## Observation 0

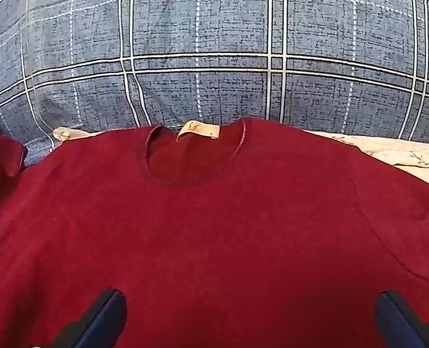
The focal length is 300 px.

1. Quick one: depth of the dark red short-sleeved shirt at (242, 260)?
Somewhere near 17.9 cm.
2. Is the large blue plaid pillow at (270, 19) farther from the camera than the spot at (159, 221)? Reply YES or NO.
YES
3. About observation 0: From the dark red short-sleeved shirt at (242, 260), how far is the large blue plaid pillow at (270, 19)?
I get 22.4 cm.
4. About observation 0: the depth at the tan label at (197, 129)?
Roughly 29.5 cm from the viewpoint.
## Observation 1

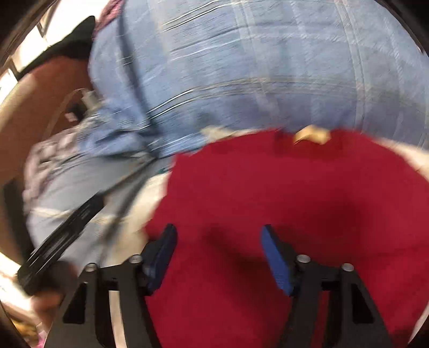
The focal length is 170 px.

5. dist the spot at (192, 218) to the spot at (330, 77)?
It's about 25.5 cm.
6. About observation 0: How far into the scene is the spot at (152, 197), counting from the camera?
I'd estimate 23.3 cm.
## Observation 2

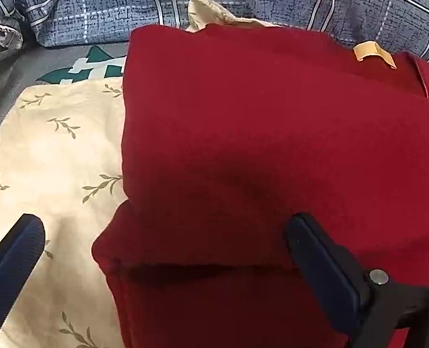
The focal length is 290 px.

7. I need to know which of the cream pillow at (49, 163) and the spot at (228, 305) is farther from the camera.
I'd go with the cream pillow at (49, 163).
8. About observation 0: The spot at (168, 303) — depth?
Close to 16.3 cm.
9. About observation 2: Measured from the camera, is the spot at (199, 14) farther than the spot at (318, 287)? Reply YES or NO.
YES
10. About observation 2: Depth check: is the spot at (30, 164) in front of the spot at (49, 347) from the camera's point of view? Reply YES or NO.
NO
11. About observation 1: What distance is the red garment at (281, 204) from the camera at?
The camera is 16.4 cm from the red garment at (281, 204).
